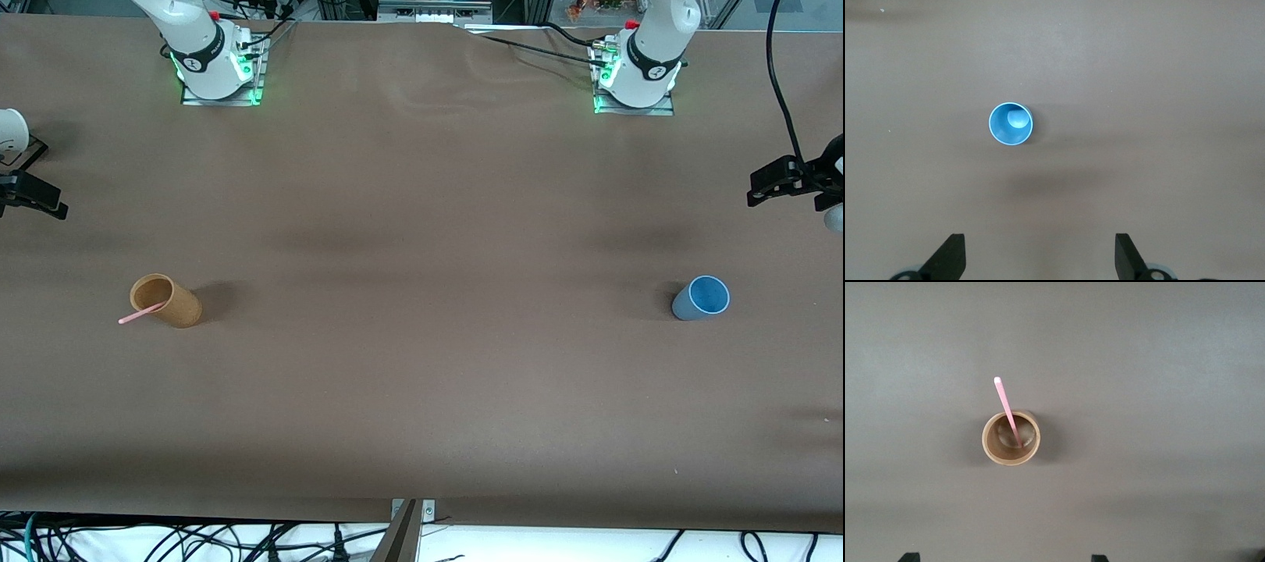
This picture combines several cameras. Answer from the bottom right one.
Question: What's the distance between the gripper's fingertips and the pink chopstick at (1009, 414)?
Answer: Roughly 25.7 cm.

